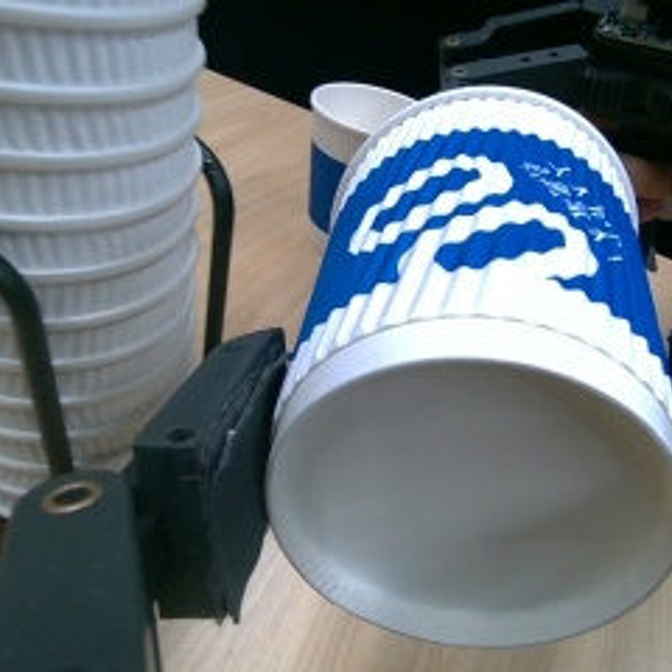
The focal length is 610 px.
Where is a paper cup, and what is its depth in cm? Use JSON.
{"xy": [480, 508], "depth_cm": 7.7}
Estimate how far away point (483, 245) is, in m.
0.078
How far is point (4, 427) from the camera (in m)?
0.174
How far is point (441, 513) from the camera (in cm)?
7.8
